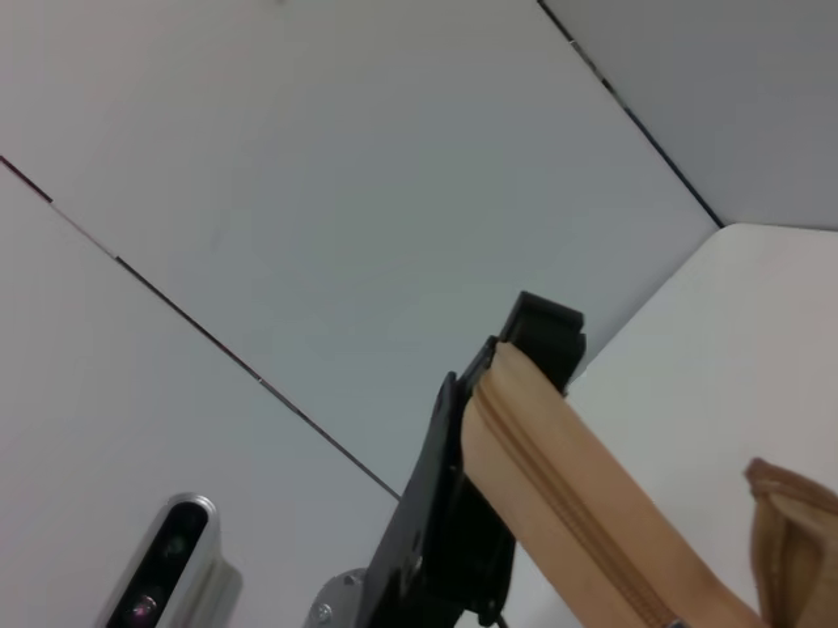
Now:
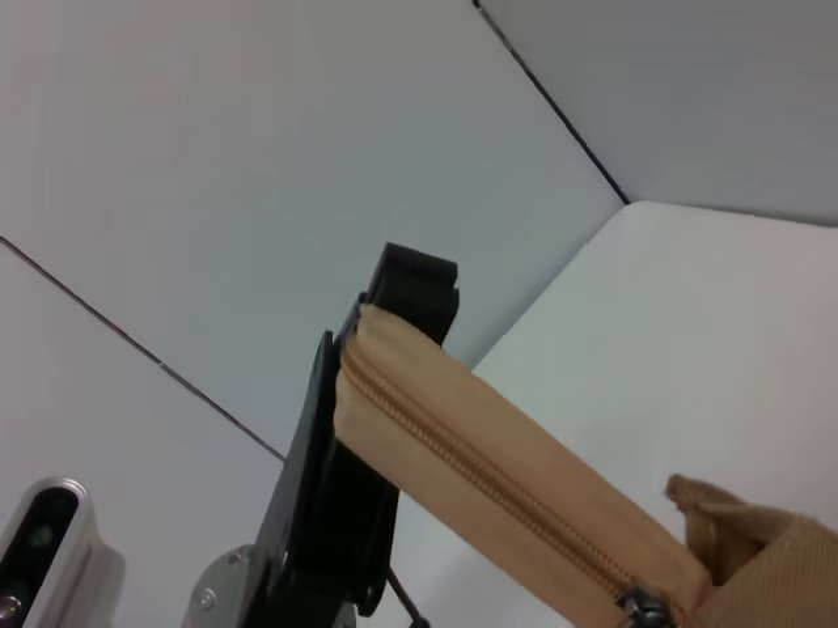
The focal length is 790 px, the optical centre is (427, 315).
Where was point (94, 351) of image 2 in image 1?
[201, 367]
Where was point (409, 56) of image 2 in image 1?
[501, 86]
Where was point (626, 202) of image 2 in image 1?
[721, 225]
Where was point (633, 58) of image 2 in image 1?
[726, 77]
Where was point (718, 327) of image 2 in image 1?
[820, 345]
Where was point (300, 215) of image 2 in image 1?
[394, 239]
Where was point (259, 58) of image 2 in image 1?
[359, 90]
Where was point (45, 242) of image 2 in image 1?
[160, 264]
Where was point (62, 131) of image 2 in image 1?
[178, 161]
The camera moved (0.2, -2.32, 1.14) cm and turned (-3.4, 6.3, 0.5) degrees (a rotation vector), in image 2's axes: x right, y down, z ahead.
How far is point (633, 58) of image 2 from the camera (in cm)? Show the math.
Match in image 1: (726, 77)
Lens distortion: small
Corrected for the turn = (726, 77) rotated by (3.4, -6.3, -0.5) degrees = (633, 32)
Parallax in y = 32 − 58 = -26 px
Pixels from centre = 32 − 315 = -283 px
Depth = (focal length × move down − pixels from centre × move ahead) ÷ parallax = (790 × (-2.32) − (-283) × 1.14) ÷ (-26) = (-1832.8 − (-322.62)) ÷ (-26) = -1510.18 ÷ (-26) = 58.1 cm
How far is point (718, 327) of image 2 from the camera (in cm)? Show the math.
Match in image 1: (820, 345)
Lens distortion: small
Corrected for the turn = (820, 345) rotated by (3.4, -6.3, -0.5) degrees = (717, 295)
Parallax in y = 295 − 327 = -32 px
Pixels from centre = 295 − 315 = -20 px
Depth = (focal length × move down − pixels from centre × move ahead) ÷ parallax = (790 × (-2.32) − (-20) × 1.14) ÷ (-32) = (-1832.8 − (-22.8)) ÷ (-32) = -1810 ÷ (-32) = 56.6 cm
